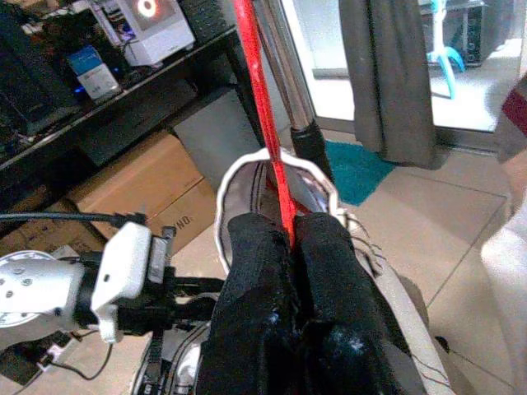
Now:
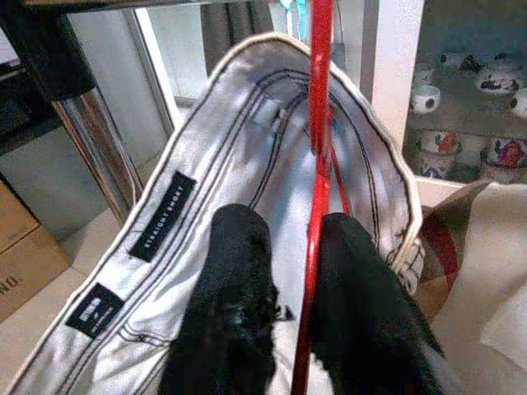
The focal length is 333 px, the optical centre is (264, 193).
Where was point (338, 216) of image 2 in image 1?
on the gripper
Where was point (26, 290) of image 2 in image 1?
[196, 227]
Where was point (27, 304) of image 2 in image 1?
[196, 237]
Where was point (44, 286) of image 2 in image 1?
[207, 226]
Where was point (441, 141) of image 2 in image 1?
out of view
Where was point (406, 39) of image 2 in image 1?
out of view
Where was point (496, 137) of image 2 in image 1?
out of view
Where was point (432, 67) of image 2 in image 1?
out of view
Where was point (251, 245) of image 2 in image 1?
on the gripper
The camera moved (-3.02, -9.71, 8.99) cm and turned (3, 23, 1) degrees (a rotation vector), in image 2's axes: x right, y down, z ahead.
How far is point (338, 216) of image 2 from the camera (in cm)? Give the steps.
In image 1: it moves with the camera, so can't triangulate
Depth by eye ≈ 8.8 cm
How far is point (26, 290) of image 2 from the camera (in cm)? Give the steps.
In image 1: (196, 227)
Lens distortion: small
Without the rotation = (196, 227) rotated by (-3, -23, -1) degrees = (34, 256)
Shift in y = 256 − 290 = -34 px
Pixels from centre = 256 − 193 = 63 px
Depth = (focal length × move down − pixels from centre × move ahead) / shift = (333 × (-9.71) − 63 × 8.99) / (-34) = (-3233.43 − 566.37) / (-34) = -3799.8 / (-34) = 111.8 cm
